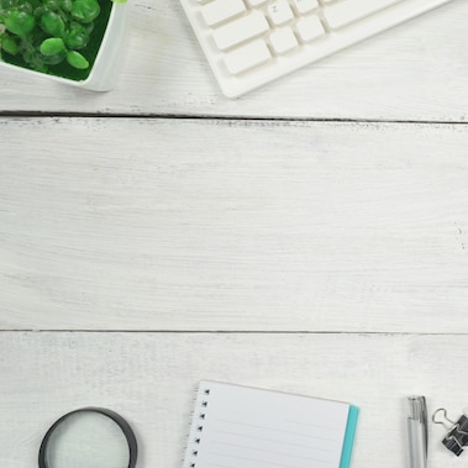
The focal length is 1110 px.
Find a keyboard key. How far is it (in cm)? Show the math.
Pixel: (240, 31)
Endpoints: (215, 42), (264, 19)
Apparent span = sqrt((264 - 215)^2 + (42 - 19)^2) = 54 px
Actual span: about 3.8 cm
Depth = focal length * actual span / apparent span = 1110 * 3.8 / 54 = 78.1 cm
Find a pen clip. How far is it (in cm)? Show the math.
Pixel: (419, 415)
Endpoints: (414, 396), (426, 450)
Apparent span = sqrt((426 - 414)^2 + (450 - 396)^2) = 55 px
Actual span: about 3.9 cm
Depth = focal length * actual span / apparent span = 1110 * 3.9 / 55 = 78.7 cm
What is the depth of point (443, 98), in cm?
81.6
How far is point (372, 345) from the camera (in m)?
0.800
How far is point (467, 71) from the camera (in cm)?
81.8
